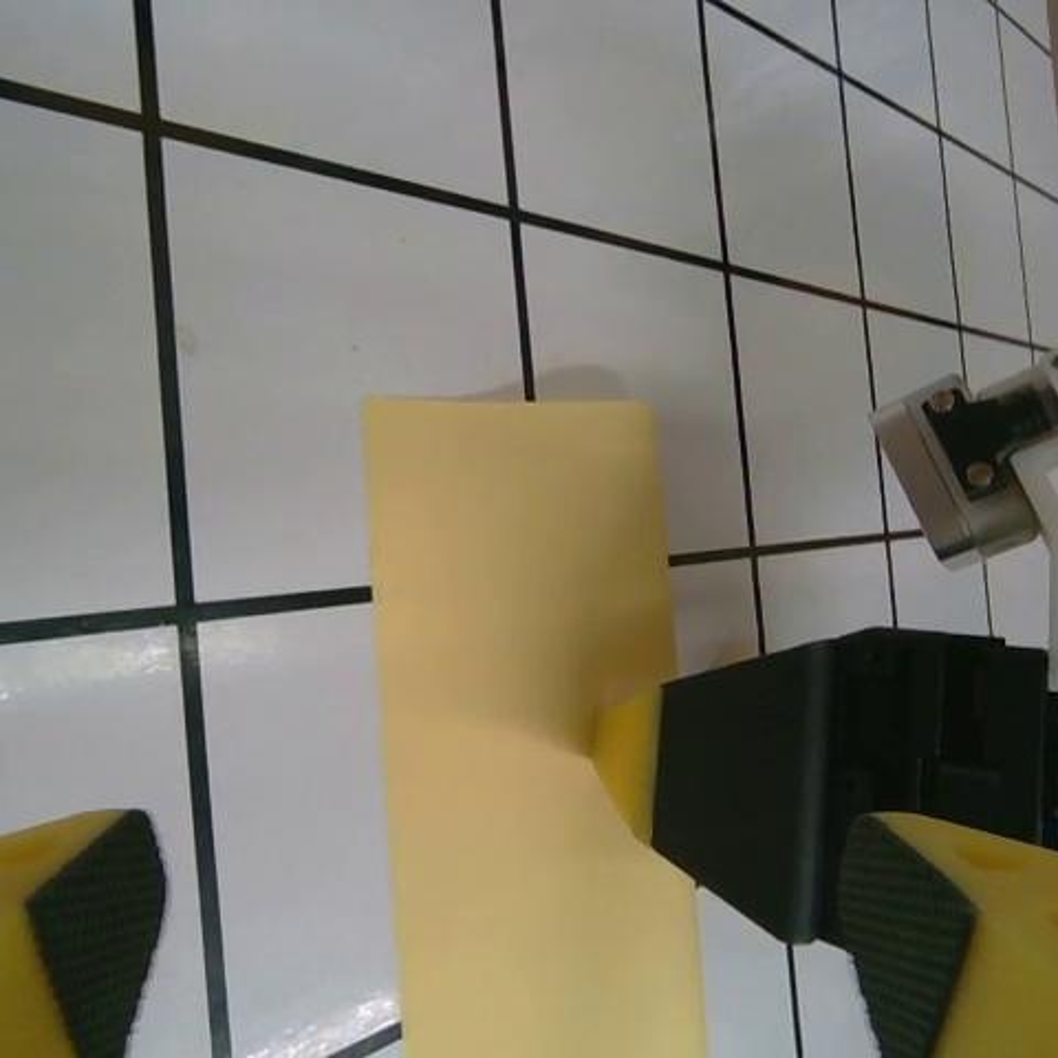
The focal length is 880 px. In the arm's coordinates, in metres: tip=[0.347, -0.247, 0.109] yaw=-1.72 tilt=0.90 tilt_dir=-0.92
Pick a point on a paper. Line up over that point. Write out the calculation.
Paper: at (516, 662)
Where the gripper would land: (157, 763)
Error right in the picture ≈ 0.092 m
Error up in the picture ≈ 0.019 m
Picture right, in the arm's axes = (cos(yaw), sin(yaw)) = (cos(-1.72), sin(-1.72)) = (-0.149, -0.989)
Picture up, in the arm's axes = (-sin(yaw), cos(yaw)) = (0.989, -0.149)
Move = error right × picture right + error up × picture up = 0.092 × (-0.149, -0.989) + 0.019 × (0.989, -0.149) = (0.005, -0.094) m
Goal = tip + move = (0.347, -0.247) + (0.005, -0.094) = (0.352, -0.341) m
Distance to move = √(0.005² + (-0.094)²) = 0.094 m
Lined up already (within 0.02 m)? 0.094 ≥ 0.02, so no
